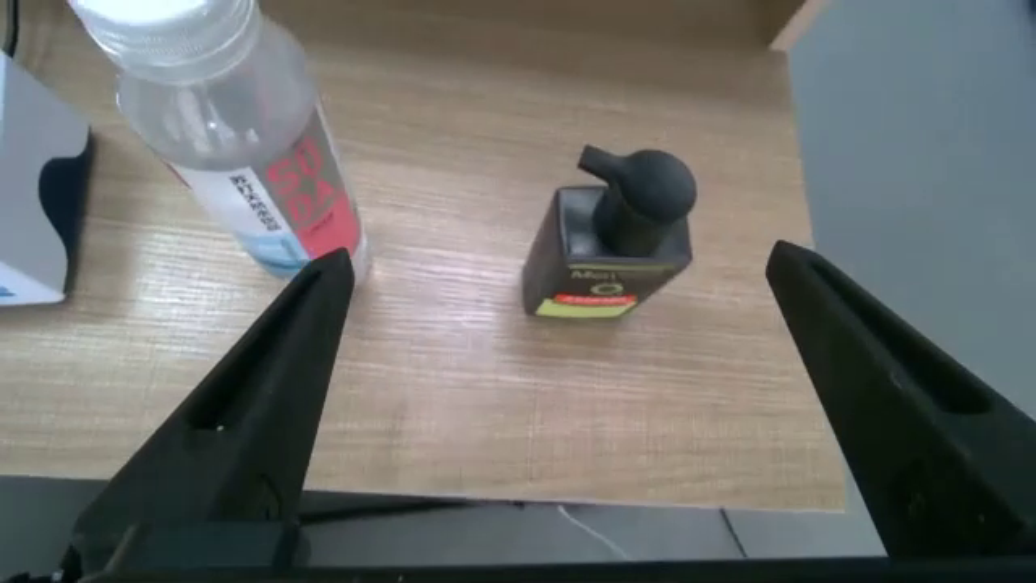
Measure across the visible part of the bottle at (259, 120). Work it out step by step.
Real size ≈ 5.0 cm
Opposite edges: (167, 163), (316, 94)
Apparent size = √((316 − 167)² + (163 − 94)²) = 164 px
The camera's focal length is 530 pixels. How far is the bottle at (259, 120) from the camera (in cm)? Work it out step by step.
Depth = focal length × real size / apparent size = 530 × 5.0 / 164 = 16.2 cm
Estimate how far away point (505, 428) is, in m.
0.304
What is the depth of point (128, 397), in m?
0.281
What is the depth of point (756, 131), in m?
0.391
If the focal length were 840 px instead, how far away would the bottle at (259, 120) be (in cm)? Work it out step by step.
Depth = focal length × real size / apparent size = 840 × 5.0 / 164 = 25.6 cm
